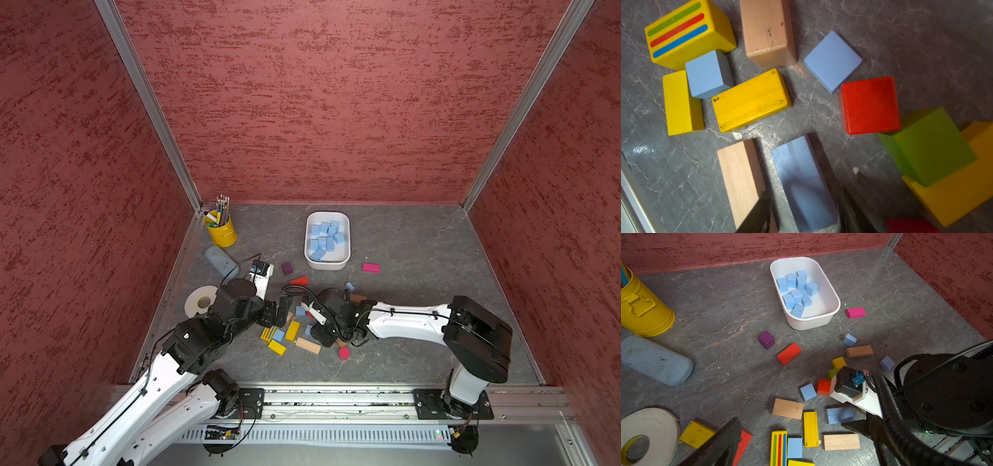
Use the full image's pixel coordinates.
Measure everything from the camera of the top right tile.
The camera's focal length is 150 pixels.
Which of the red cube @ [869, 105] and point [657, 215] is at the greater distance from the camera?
point [657, 215]
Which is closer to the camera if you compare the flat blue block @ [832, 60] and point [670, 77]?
flat blue block @ [832, 60]
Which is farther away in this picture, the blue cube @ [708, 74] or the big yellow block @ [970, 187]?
blue cube
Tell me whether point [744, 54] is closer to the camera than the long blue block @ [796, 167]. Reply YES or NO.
NO.
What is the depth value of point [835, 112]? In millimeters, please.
117
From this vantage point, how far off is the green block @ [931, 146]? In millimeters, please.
80
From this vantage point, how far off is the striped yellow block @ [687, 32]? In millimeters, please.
105
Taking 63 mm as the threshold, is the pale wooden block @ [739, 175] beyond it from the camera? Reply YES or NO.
YES.
